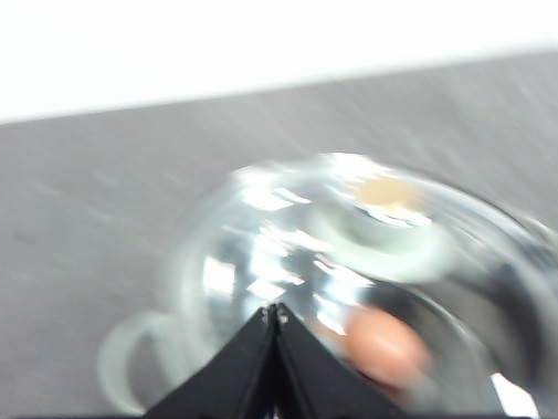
From this vantage point, how far off is the spot at (x=364, y=377)? Roughly is fine. Answer: About 12 in.
Quick one: depth of the spot at (x=183, y=95)? Roughly is fine. Answer: About 30 in.
Depth-wise, which is further back, the spot at (x=195, y=32) or the spot at (x=204, y=209)? Answer: The spot at (x=195, y=32).
What's the length of the vector from the spot at (x=141, y=189) to the spot at (x=485, y=170)? Roughly is fine. Answer: About 17 in.
What's the distance to the spot at (x=485, y=170) from the camera position? Roughly is fine. Answer: About 25 in.
Of the spot at (x=332, y=134) and the spot at (x=141, y=189), which sits deeper in the scene? Answer: The spot at (x=332, y=134).
